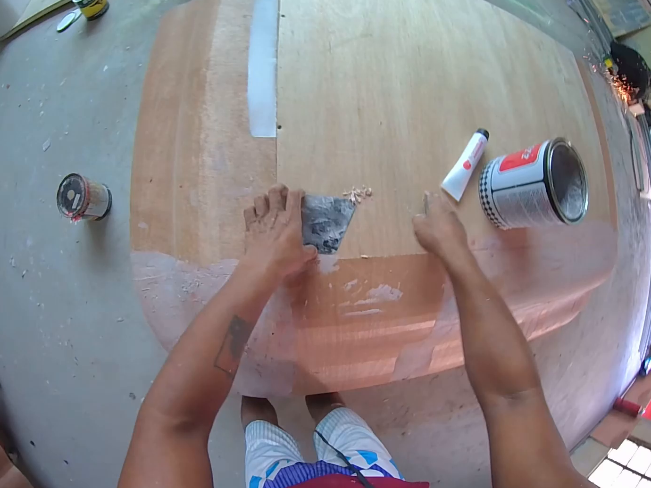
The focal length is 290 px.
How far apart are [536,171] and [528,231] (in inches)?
9.81

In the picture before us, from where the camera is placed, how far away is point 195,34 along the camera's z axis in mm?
507

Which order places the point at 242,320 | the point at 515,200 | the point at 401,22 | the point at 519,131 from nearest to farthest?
the point at 242,320, the point at 515,200, the point at 401,22, the point at 519,131

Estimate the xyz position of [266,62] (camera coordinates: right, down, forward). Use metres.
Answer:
(-0.112, -0.349, 0.471)

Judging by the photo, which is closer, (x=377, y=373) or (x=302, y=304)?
(x=302, y=304)

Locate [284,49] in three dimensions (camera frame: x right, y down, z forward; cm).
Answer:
(-8.0, -38.4, 47.5)

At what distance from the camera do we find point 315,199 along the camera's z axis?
494 millimetres

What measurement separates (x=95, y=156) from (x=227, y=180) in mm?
965

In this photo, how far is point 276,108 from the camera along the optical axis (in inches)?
18.86

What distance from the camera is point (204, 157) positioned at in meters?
0.46

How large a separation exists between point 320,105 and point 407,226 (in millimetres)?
276

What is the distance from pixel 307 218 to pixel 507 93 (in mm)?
633

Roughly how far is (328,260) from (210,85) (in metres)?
0.40

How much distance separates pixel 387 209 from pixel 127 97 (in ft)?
4.02

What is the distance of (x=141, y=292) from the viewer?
1.995ft

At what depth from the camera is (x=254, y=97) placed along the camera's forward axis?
46.9 centimetres

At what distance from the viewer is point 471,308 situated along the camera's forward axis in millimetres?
337

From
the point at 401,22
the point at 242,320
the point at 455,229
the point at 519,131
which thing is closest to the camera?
the point at 242,320

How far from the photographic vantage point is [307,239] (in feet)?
1.60

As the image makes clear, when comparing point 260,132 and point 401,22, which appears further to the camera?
point 401,22

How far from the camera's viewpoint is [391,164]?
1.711 ft

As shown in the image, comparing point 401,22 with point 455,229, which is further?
point 401,22

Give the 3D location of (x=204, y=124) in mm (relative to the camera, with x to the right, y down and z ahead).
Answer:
(-218, -213, 459)
